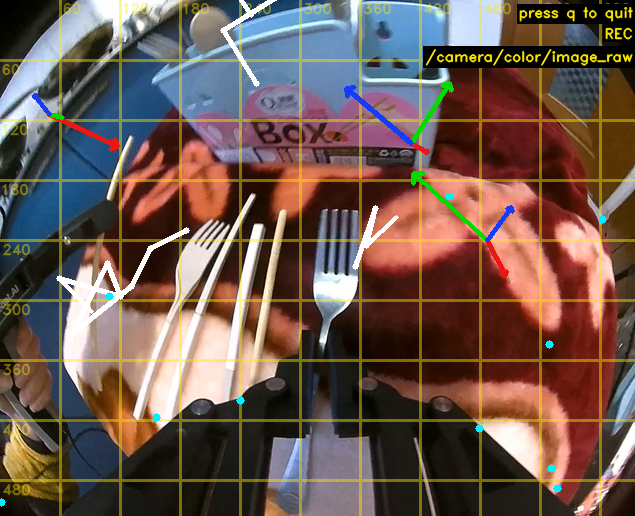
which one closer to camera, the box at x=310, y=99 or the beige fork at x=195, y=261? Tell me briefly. The box is closer.
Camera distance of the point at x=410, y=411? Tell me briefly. I'd estimate 6.8 cm.
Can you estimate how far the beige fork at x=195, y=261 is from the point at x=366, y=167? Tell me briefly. ~13.4 cm
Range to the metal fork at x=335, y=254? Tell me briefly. Its depth is about 13.3 cm.
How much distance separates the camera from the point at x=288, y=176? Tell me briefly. About 16.7 cm.
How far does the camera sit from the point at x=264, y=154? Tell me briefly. Around 17.3 cm.
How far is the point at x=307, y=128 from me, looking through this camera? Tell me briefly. The depth is 13.6 cm.
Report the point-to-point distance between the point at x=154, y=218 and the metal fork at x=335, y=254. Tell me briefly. Around 18.1 cm.
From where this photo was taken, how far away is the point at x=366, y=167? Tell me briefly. The point at x=366, y=167 sits about 15.5 cm away.
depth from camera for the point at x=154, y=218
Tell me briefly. The depth is 19.1 cm.
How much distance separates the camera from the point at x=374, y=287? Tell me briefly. 12.7 cm from the camera.
